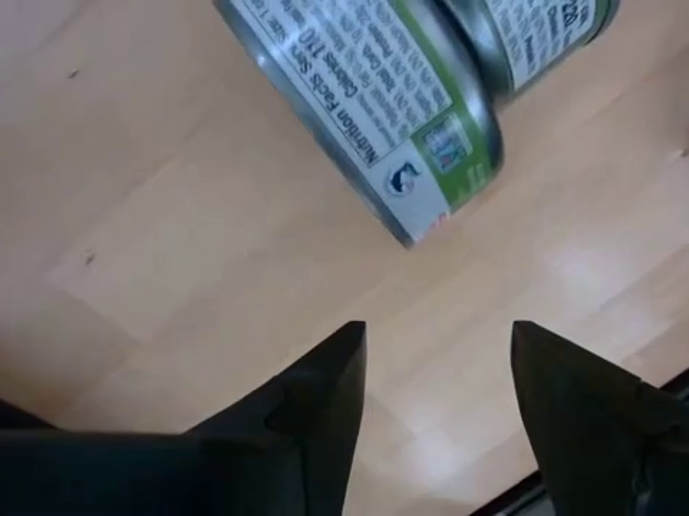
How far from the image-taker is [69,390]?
209 millimetres

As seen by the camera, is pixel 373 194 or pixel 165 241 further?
pixel 165 241

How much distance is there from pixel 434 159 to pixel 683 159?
16.5 cm

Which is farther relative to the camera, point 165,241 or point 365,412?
point 365,412

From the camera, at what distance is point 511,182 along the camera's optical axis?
18.9 centimetres

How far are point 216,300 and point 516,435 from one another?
189mm

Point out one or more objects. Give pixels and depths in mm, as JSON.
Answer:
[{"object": "green-labelled tin", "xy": [369, 101], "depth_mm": 89}]

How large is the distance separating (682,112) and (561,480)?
0.18 metres

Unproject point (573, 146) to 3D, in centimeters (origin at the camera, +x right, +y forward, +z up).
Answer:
(9.5, 18.5, 4.6)

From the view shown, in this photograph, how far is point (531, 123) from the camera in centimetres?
17.8

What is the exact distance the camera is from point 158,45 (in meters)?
0.15

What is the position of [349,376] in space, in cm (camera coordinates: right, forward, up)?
(0.1, 8.4, -2.1)

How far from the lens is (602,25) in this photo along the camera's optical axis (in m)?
0.10

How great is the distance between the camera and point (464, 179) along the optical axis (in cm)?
10.4

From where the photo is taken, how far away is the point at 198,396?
22.0cm

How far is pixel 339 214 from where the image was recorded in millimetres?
187

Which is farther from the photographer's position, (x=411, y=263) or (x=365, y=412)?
(x=365, y=412)

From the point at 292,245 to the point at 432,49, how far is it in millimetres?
116
